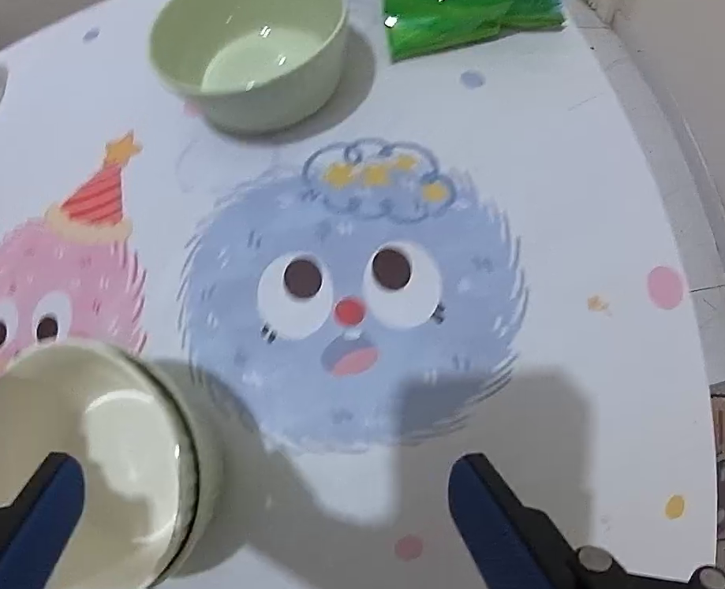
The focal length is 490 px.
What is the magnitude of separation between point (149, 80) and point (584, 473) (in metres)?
0.358

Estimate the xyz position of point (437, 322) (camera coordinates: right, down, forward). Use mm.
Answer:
(37, 13, 233)

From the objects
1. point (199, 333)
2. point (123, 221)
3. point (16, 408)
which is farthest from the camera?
point (123, 221)

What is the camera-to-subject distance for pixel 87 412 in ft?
0.680

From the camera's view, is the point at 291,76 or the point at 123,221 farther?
the point at 123,221

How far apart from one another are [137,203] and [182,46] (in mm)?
102

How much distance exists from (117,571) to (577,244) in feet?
0.899

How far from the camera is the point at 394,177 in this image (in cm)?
25.6

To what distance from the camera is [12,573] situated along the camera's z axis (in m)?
0.060

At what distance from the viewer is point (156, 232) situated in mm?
257

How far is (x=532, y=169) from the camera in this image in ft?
0.832

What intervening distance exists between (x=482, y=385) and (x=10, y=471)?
22.7cm

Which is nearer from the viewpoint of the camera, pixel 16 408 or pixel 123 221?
pixel 16 408

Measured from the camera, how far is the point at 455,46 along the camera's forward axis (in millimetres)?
281

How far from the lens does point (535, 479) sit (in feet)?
0.690

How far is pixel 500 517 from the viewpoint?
9.1 centimetres

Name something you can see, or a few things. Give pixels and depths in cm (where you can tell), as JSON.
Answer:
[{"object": "pale green dish", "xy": [210, 463]}, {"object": "white dish", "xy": [103, 415], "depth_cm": 20.9}]

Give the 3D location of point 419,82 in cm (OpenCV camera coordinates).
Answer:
(3.9, -12.8, 27.4)
